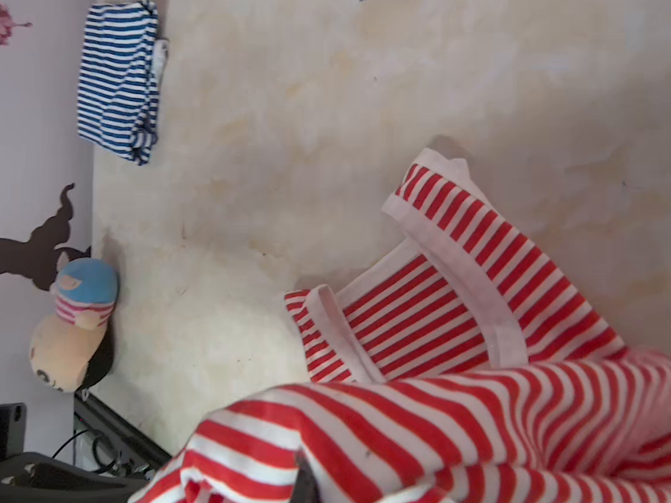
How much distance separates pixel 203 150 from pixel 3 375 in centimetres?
50.7

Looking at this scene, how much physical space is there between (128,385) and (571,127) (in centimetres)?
57.6

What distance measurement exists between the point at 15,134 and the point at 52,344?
32.9 centimetres

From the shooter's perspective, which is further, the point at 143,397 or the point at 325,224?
the point at 143,397

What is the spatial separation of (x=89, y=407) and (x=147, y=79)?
483 mm

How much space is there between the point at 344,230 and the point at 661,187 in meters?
0.182

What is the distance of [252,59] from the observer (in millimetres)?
371

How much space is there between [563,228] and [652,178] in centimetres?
4.0

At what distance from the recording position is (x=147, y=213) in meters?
0.505

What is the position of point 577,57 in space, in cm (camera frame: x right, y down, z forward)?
(12.1, -9.1, 20.3)

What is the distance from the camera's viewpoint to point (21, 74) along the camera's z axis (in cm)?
60.9

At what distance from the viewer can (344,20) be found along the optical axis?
0.987 feet

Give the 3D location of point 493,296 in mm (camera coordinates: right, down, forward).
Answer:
(83, 22, 211)

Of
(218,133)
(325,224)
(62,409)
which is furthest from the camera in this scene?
(62,409)

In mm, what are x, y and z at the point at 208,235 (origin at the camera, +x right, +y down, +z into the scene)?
(-135, -16, 416)

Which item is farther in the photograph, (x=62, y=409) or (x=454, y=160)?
(x=62, y=409)

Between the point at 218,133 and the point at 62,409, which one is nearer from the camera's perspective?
the point at 218,133

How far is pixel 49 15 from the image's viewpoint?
2.076 ft

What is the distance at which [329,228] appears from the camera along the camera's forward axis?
30.7cm

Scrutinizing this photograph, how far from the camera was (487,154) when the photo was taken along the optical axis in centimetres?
23.0

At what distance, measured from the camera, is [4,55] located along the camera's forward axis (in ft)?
1.946

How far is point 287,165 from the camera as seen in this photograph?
0.339 metres

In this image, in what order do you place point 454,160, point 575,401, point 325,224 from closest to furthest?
point 575,401 → point 454,160 → point 325,224
